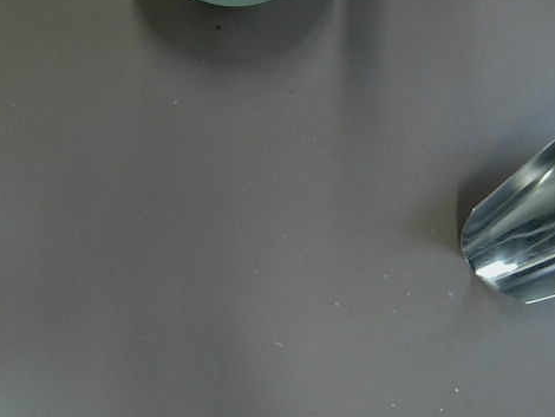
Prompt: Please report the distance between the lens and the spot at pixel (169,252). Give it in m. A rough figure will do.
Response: 0.36 metres

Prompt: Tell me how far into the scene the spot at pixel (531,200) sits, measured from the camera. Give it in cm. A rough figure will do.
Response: 34 centimetres

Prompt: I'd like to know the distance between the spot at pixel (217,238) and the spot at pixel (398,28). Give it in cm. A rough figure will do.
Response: 18 centimetres

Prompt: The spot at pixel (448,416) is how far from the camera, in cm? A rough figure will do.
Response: 36 centimetres

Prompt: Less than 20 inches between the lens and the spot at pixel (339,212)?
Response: yes

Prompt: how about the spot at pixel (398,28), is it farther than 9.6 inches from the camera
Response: yes

